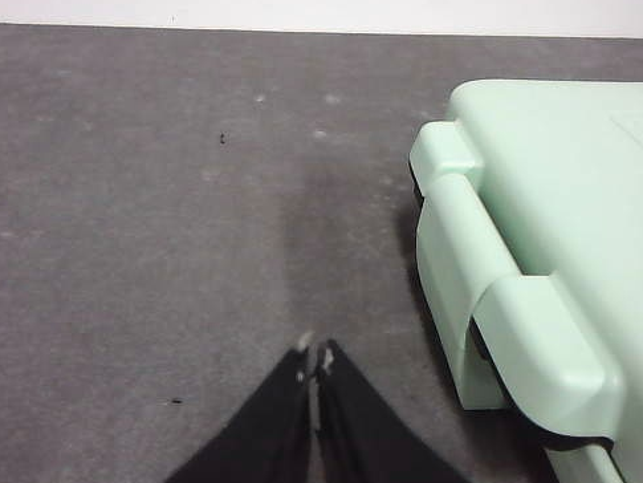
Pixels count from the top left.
the point at [446, 353] further than 190mm from cam
Write 1 for yes and 0 for no. 1
Which has the lower depth value, the point at [577, 328] or the point at [166, 455]? The point at [577, 328]
Which is at a greater distance from the camera, the flat griddle at pixel [597, 258] or the point at [385, 201]? The point at [385, 201]
Report the depth value at the point at [32, 194]. A rough figure will do. Roughly 378mm
What's the distance to the point at [155, 397] from the camera position? A rough figure will do. Roughly 257mm
Distance of the point at [493, 32] from the lens? A rough figure will do. Roughly 707mm
Straight-line distance, the point at [32, 194] to the flat griddle at pixel [597, 258]? A rough figure will do. Roughly 327mm
What is the Euclidean distance between the point at [385, 201] and the point at [446, 353]? A rough figure will do. Roughly 145mm
